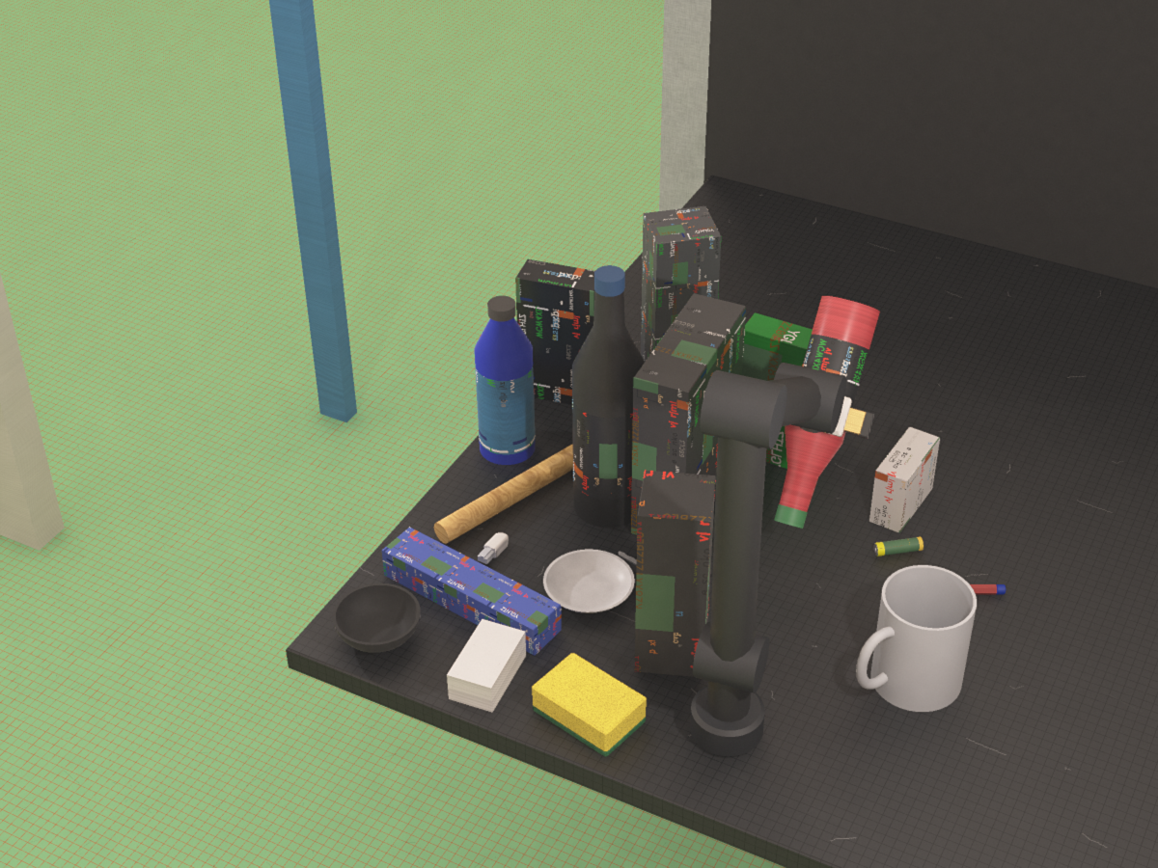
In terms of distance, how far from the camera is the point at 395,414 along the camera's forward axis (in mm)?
3428

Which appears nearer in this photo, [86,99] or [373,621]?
[373,621]

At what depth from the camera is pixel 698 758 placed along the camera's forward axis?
166.9 cm

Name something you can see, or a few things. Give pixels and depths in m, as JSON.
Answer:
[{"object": "mug", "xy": [918, 652], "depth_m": 1.664}, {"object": "box", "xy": [904, 479], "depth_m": 1.866}]

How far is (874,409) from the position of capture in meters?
2.08

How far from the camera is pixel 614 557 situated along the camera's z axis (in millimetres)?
1859

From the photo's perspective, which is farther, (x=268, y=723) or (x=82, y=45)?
(x=82, y=45)

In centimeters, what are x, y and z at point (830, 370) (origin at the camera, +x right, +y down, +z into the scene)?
(25.0, -6.3, 177.8)

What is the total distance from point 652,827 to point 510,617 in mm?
990

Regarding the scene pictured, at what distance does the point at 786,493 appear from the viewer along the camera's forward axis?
1798 mm

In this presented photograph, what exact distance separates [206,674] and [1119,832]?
5.562ft

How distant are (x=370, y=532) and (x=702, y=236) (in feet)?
4.37

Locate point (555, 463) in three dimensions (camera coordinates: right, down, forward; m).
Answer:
(-0.026, 0.032, 1.968)

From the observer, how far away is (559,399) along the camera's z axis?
2.09 meters

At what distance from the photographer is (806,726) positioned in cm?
169.9

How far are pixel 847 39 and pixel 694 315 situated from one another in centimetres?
59.9

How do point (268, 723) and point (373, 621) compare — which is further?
point (268, 723)

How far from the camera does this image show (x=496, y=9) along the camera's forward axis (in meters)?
4.79
